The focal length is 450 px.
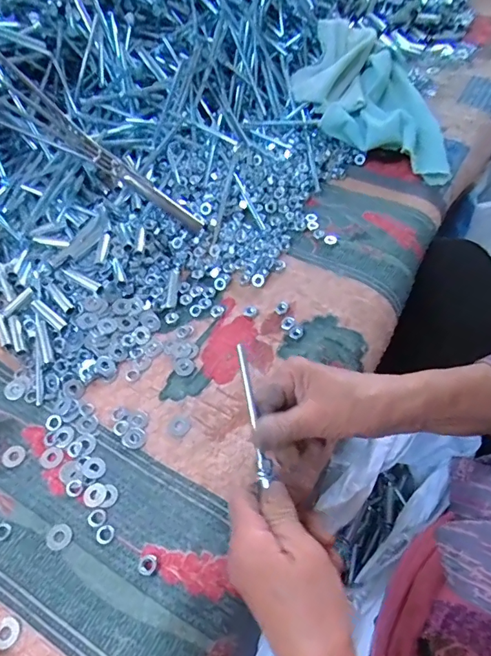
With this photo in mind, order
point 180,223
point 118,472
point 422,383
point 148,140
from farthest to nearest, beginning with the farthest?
point 148,140, point 180,223, point 118,472, point 422,383

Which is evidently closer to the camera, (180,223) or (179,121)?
(180,223)

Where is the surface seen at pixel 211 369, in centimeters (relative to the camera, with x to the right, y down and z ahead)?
(-3.3, 4.1, 44.2)

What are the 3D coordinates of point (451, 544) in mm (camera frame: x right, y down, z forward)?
(133, 140, 292)

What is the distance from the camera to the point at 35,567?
340 millimetres

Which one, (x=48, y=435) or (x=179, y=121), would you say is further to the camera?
(x=179, y=121)

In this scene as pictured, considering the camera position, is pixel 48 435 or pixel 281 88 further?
pixel 281 88

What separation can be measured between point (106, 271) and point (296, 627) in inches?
14.21

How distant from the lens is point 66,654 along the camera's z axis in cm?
31.1

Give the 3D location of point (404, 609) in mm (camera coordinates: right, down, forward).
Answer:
(124, 220, 354)

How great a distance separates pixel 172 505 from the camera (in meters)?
0.368

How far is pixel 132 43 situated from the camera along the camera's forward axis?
1.959 feet

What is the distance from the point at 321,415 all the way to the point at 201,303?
0.687 ft

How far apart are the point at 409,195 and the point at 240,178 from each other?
0.706 feet

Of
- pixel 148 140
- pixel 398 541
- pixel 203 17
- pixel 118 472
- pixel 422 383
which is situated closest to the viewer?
pixel 422 383

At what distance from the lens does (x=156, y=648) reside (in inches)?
12.35

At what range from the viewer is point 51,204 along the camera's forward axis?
20.56 inches

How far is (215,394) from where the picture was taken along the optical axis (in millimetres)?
427

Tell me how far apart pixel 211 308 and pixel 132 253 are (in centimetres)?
10.3

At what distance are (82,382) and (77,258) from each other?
0.459ft

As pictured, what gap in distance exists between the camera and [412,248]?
525mm

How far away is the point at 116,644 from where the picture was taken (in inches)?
12.33

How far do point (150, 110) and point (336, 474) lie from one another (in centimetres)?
50.9
